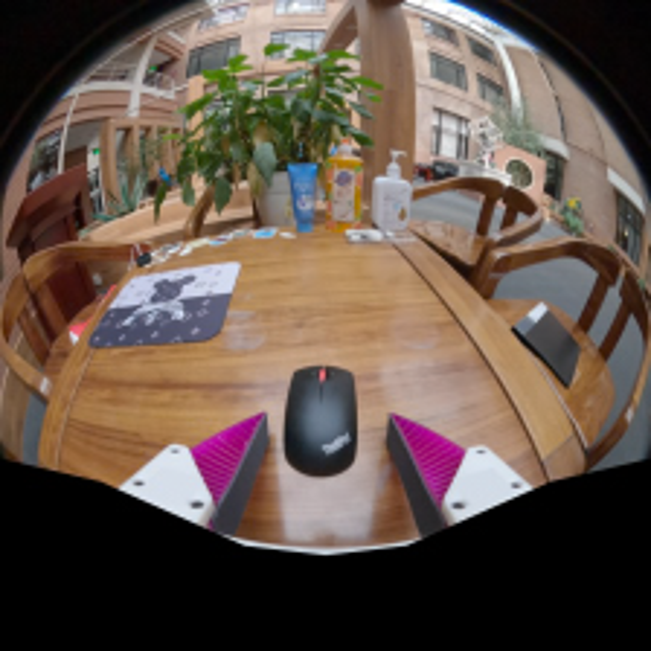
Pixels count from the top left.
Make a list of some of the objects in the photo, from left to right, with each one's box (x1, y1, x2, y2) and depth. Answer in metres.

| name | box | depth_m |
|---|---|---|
| mouse pad | [90, 262, 241, 349] | 0.333 |
| black computer mouse | [285, 366, 357, 477] | 0.175 |
| blue tube | [288, 163, 317, 232] | 0.477 |
| orange liquid bottle | [326, 140, 363, 232] | 0.464 |
| white pump bottle | [372, 151, 413, 232] | 0.508 |
| wooden chair | [410, 177, 543, 285] | 0.955 |

